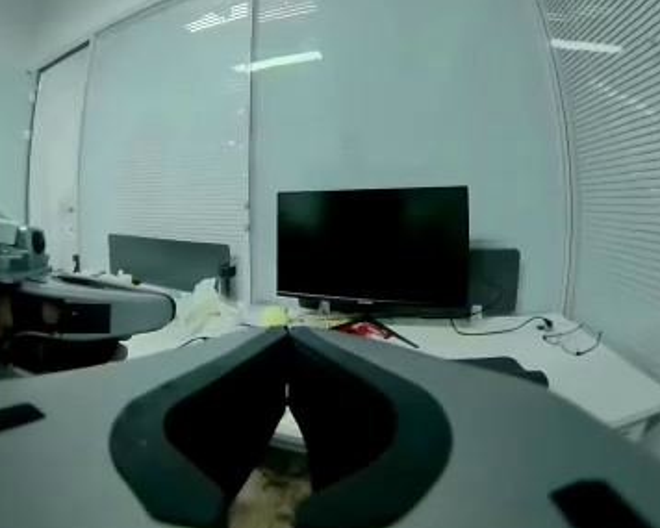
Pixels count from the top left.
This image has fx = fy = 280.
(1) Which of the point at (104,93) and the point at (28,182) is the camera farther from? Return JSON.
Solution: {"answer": "point at (28,182)"}
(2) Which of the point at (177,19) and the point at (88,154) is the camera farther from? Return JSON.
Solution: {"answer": "point at (88,154)"}
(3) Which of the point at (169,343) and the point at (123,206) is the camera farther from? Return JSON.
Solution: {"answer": "point at (123,206)"}
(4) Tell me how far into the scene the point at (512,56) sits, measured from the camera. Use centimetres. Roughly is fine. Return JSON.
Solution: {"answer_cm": 85}
